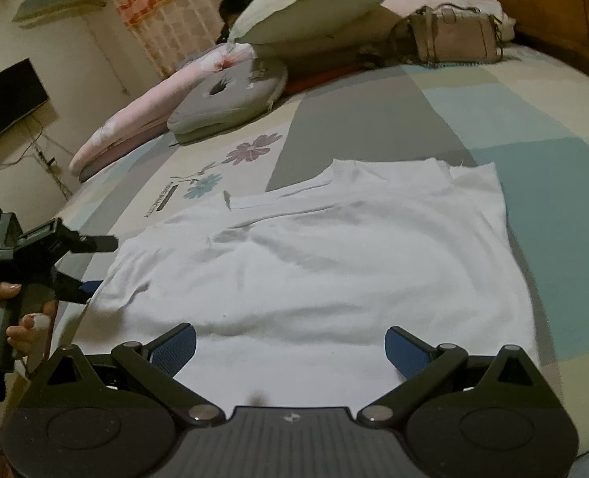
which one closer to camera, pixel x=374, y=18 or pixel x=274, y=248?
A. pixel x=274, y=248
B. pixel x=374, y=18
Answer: A
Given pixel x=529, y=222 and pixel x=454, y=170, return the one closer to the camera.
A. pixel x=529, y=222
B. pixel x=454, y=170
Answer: A
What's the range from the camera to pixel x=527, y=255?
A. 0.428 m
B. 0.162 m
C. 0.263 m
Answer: B
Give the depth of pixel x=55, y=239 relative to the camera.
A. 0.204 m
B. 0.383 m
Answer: A
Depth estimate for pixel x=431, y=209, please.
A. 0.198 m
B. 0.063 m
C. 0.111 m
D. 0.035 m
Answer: A
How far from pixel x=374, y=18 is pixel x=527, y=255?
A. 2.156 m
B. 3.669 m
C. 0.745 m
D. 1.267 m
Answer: C
